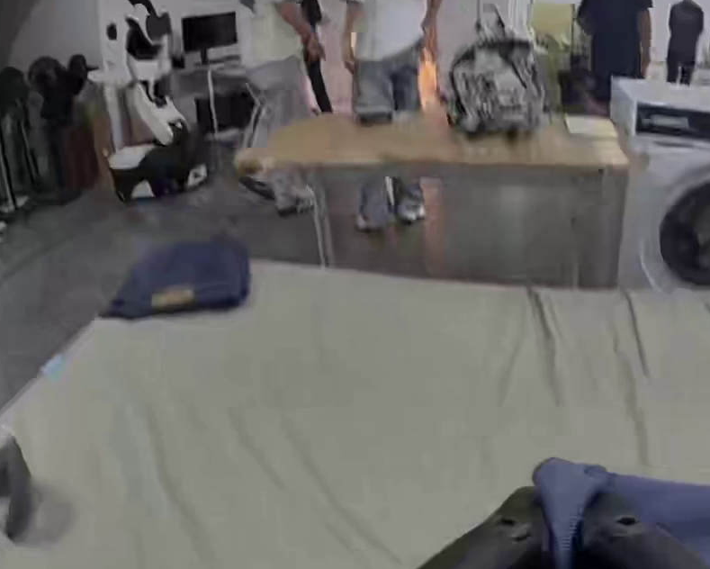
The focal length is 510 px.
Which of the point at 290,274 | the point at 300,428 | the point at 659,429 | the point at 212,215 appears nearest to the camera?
the point at 659,429

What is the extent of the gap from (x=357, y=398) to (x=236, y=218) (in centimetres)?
259.1

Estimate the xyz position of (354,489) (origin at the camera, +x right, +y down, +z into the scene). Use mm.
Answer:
(-12, 222, 547)

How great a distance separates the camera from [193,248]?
1076mm

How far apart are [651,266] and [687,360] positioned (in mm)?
779

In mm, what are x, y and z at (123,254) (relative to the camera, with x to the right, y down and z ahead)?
(-1333, -151, 2818)

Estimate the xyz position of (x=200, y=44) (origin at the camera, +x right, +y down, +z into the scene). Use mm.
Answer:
(-1744, -2334, 4896)

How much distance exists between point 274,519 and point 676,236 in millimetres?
1286

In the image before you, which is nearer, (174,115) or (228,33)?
(174,115)

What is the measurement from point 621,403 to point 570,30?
6852mm

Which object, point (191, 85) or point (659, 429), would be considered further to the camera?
point (191, 85)

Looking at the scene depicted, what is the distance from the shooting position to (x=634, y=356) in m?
0.67

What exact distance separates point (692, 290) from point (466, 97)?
88.0 centimetres

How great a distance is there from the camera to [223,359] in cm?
78.5

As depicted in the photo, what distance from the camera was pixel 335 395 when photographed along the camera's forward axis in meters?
0.69

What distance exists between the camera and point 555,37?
234.18 inches

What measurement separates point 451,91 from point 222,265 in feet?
2.50

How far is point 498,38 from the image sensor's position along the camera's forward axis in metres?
1.19

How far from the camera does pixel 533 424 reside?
58.9cm

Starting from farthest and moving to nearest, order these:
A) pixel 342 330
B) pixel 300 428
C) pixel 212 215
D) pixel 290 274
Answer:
pixel 212 215 → pixel 290 274 → pixel 342 330 → pixel 300 428

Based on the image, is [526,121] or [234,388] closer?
[234,388]

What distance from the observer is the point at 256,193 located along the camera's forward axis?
348.9cm

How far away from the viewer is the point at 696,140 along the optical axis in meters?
1.08
